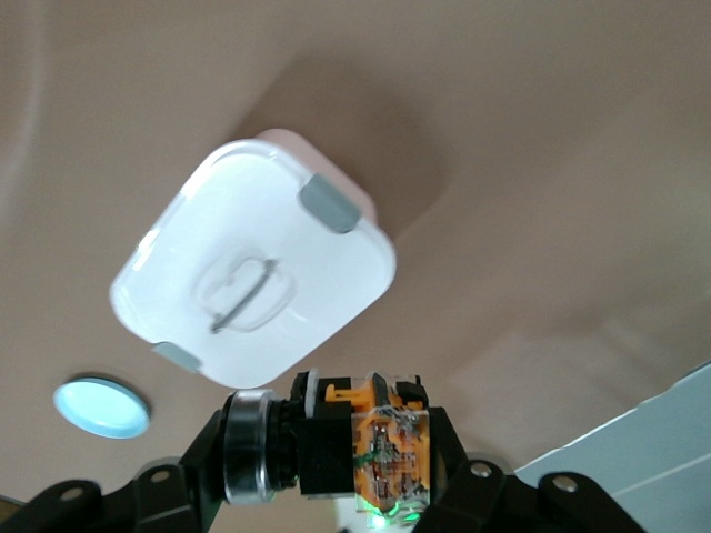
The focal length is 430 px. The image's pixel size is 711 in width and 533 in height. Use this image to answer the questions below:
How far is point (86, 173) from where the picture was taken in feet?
1.961

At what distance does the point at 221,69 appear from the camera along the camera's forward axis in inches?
20.10

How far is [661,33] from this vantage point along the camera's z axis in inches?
18.25

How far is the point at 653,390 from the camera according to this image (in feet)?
2.570

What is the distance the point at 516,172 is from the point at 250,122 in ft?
1.147

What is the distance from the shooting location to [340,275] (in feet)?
1.570

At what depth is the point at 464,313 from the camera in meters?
0.705

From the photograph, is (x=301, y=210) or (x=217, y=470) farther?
(x=301, y=210)

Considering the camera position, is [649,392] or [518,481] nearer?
[518,481]

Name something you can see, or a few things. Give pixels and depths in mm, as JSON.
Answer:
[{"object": "box", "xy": [222, 243], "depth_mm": 467}]

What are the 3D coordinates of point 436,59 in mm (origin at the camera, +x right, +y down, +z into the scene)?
(90, -240, 492)

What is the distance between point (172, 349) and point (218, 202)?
0.769 feet

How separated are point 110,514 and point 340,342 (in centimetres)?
66.0

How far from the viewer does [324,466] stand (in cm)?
13.3

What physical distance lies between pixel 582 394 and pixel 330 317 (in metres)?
0.566

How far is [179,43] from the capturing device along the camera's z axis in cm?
49.7

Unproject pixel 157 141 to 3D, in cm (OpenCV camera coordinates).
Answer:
(-26.6, -16.8, 56.6)

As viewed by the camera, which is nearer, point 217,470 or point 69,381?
point 217,470
